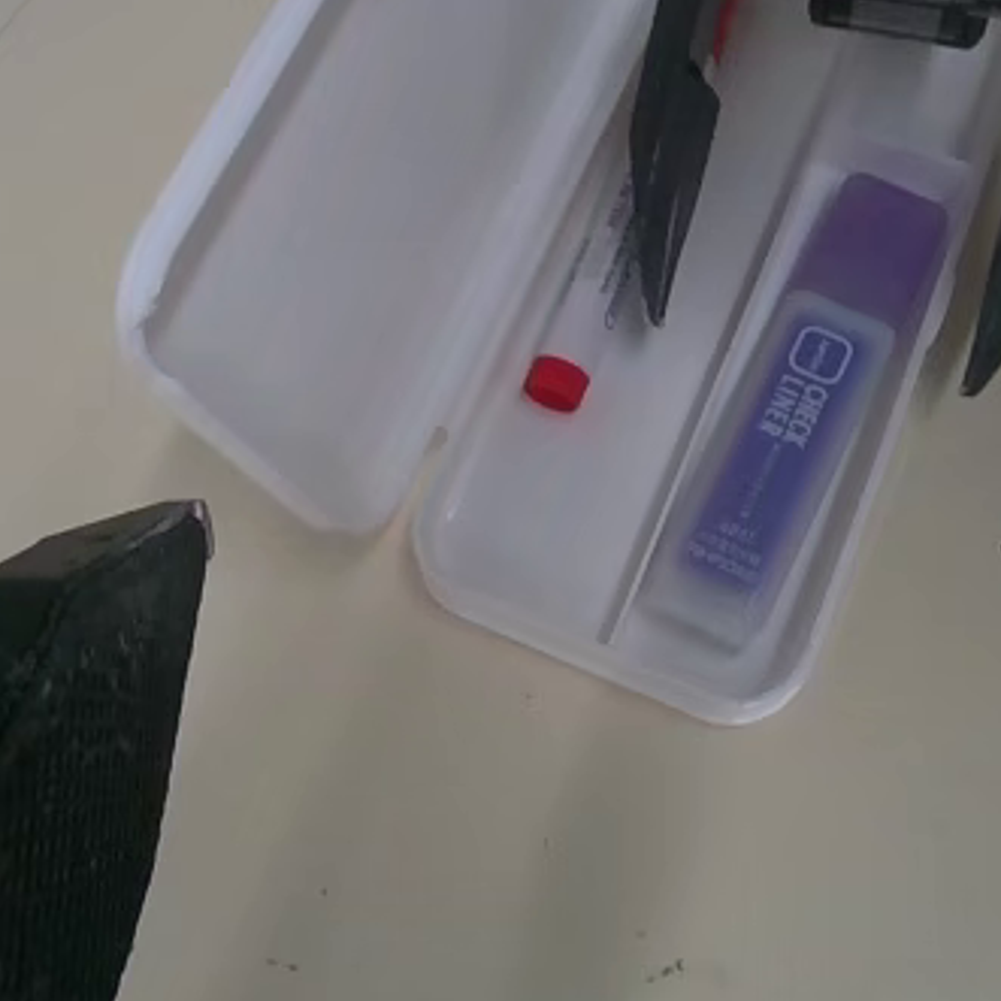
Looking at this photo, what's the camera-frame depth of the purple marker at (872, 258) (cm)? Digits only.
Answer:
25.7
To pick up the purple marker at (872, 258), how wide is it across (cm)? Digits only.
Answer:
2.6
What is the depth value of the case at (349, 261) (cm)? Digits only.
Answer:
21.9
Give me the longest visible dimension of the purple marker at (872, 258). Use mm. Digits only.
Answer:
106
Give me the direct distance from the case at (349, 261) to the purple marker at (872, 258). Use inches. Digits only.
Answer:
4.5
